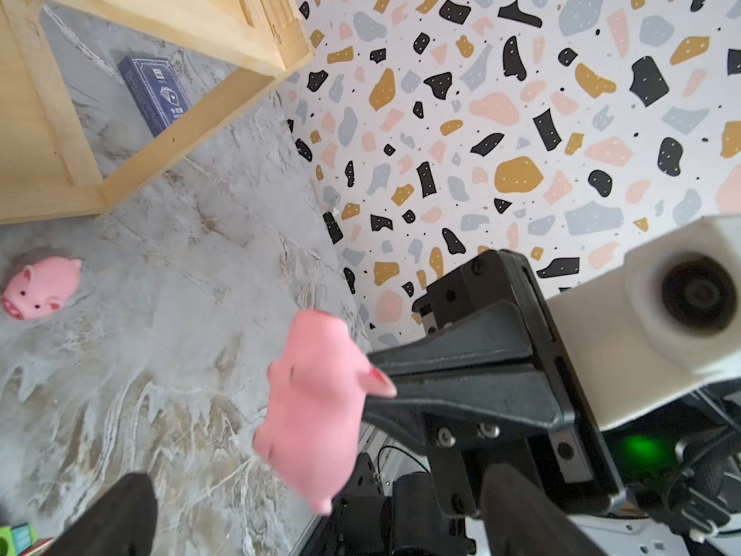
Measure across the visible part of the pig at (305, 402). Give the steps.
Actual size ≈ 2.8 cm
Endpoints: (269, 382), (358, 432)
Apparent size = √((358 - 269)² + (432 - 382)²) = 102 px
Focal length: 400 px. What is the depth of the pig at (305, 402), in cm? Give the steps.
Depth = focal length × actual size / apparent size = 400 × 2.8 / 102 = 11.0 cm
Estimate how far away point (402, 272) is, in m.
0.709
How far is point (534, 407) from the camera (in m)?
0.138
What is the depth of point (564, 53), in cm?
54.3
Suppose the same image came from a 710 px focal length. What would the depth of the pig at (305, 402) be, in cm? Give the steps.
Depth = focal length × actual size / apparent size = 710 × 2.8 / 102 = 19.5 cm
